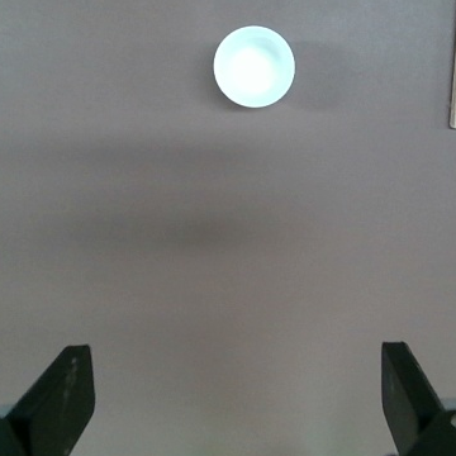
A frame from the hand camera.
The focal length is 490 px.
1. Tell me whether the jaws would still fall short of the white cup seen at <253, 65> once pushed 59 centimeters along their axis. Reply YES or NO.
NO
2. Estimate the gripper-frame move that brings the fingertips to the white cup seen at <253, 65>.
0.1 centimeters left, 12.6 centimeters up, 32.8 centimeters forward
